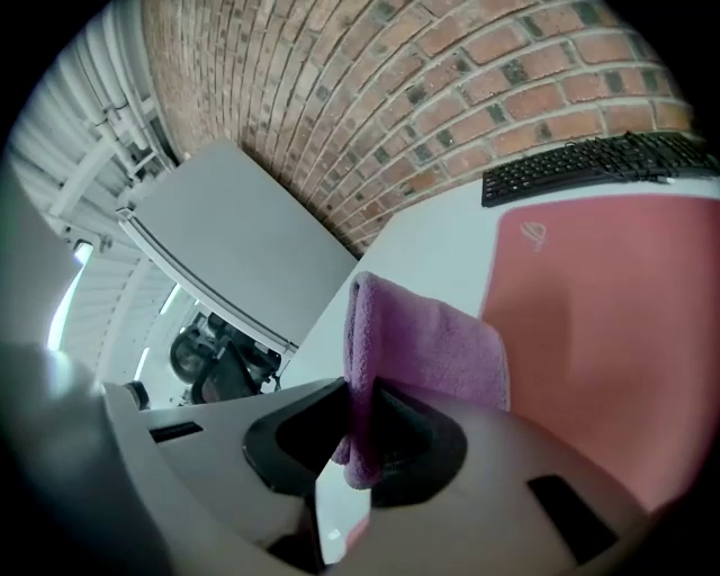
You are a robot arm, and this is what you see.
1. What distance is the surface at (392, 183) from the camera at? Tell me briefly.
447 mm or so.
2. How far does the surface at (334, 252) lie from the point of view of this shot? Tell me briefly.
755 mm from the camera.
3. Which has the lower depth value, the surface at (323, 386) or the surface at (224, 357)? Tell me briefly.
The surface at (323, 386) is nearer.
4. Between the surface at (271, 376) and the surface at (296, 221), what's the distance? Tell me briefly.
About 1653 mm.
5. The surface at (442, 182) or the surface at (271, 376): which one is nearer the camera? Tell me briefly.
The surface at (442, 182), it seems.
